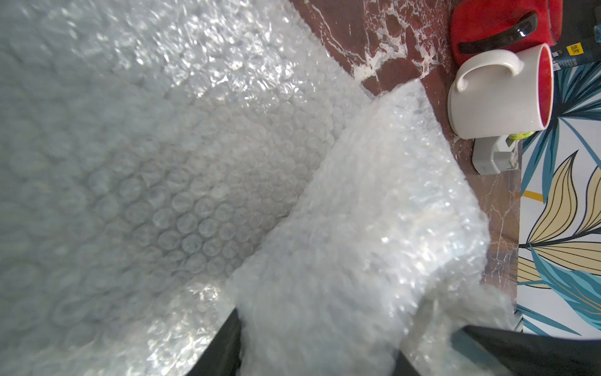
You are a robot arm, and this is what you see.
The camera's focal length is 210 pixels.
**Question:** For this image, determine the depth of the wrap near (x=162, y=195). Roughly is fine. Don't use digits.
**Answer:** eleven centimetres

**Question:** I'm trying to tell which is farther from the camera, the white mug near (x=497, y=94) or the spot at (x=346, y=70).
**Answer:** the white mug near (x=497, y=94)

**Question:** What's the distance to the spot at (x=330, y=60) from the camera position? Roughly is fine. Don't use digits.
**Answer:** seventeen centimetres

